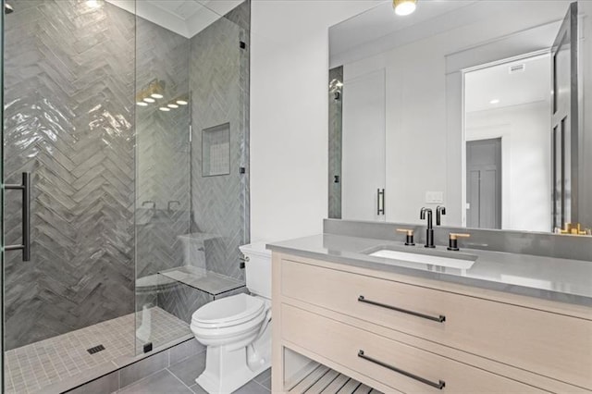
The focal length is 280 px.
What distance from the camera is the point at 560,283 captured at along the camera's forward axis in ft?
2.57

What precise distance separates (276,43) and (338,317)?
1.98m

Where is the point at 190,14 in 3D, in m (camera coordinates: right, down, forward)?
(-1.00, -1.72, 2.68)

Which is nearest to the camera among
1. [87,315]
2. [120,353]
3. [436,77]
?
[436,77]

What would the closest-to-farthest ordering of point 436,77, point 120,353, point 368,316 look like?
point 368,316 → point 436,77 → point 120,353

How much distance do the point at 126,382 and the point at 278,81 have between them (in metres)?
2.25

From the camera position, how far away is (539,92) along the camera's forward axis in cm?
119

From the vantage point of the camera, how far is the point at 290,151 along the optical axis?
2092mm

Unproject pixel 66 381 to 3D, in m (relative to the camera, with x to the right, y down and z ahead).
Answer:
(-1.29, 1.04, 1.60)

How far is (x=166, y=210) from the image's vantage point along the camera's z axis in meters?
2.54

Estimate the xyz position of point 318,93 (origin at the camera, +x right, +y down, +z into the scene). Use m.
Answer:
(0.15, -0.69, 1.91)

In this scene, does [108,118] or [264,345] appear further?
[108,118]

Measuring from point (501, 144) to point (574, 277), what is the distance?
63 centimetres

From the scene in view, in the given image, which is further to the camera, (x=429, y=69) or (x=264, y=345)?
(x=264, y=345)

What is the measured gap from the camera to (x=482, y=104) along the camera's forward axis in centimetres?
132

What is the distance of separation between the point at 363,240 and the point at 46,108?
2507 mm

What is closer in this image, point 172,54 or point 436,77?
point 436,77

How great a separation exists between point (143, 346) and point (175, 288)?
576 mm

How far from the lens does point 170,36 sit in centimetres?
266

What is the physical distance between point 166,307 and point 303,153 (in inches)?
68.9

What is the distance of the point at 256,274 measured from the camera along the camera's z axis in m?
1.94

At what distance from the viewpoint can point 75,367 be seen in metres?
1.82

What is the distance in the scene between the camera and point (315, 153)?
6.37ft
